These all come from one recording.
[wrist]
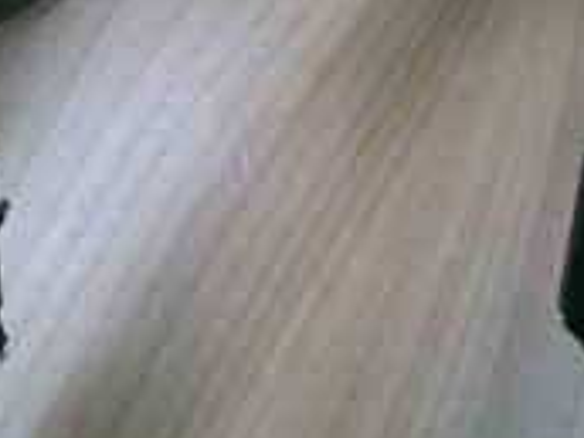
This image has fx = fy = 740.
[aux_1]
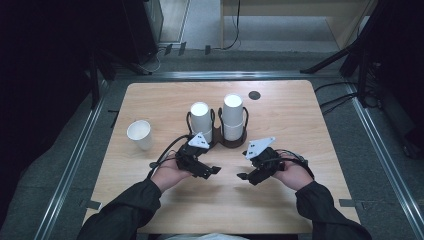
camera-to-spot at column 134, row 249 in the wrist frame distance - 0.158m
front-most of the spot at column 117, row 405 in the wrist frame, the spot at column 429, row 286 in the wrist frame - the spot at column 117, row 405 in the wrist frame
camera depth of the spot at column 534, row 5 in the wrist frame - 0.208m
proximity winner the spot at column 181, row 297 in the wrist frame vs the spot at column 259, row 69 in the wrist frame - the spot at column 181, row 297 in the wrist frame
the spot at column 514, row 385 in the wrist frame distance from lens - 0.167m
